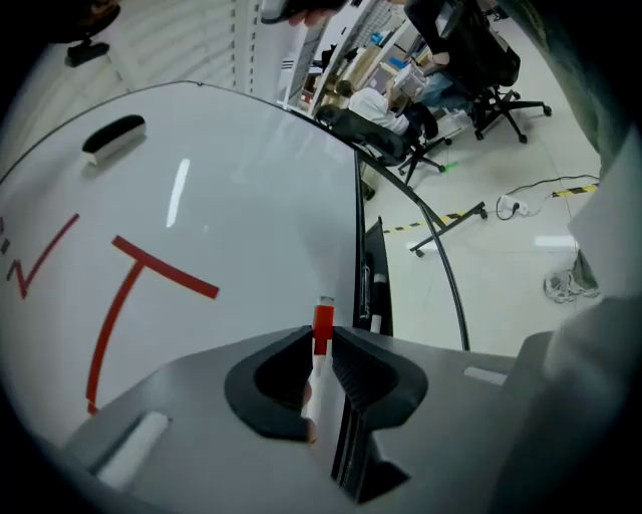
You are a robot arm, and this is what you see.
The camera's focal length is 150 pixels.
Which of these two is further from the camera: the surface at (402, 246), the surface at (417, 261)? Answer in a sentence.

The more distant is the surface at (402, 246).

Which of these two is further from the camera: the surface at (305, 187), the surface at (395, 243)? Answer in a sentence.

The more distant is the surface at (395, 243).

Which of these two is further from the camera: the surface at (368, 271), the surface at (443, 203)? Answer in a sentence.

The more distant is the surface at (443, 203).

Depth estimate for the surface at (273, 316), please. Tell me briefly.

Close to 126mm.

